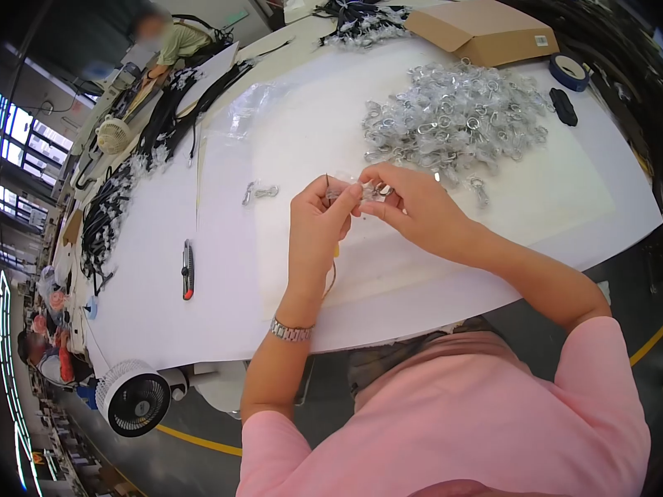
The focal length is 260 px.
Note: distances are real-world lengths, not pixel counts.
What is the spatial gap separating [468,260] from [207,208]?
58.0cm

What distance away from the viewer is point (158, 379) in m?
0.449

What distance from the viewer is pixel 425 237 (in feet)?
0.877

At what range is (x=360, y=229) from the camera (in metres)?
0.418

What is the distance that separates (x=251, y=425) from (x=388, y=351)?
31.5cm

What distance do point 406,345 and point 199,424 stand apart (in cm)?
164.3

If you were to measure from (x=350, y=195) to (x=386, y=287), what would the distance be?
144 mm

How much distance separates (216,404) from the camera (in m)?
0.752

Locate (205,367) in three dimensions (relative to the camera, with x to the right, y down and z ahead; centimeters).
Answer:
(-47.8, 44.8, 79.9)

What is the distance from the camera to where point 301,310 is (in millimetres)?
328

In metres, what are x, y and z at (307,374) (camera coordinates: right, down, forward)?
(-0.117, 0.601, 1.101)

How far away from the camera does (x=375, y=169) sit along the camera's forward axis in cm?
29.0

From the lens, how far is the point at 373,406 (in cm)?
31.1

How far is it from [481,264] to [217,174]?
24.82 inches

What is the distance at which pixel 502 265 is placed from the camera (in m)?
0.260

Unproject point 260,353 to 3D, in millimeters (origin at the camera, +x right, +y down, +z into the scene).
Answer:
(-108, 159, 352)

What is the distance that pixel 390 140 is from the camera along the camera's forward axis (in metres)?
0.423

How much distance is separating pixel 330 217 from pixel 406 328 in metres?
0.194
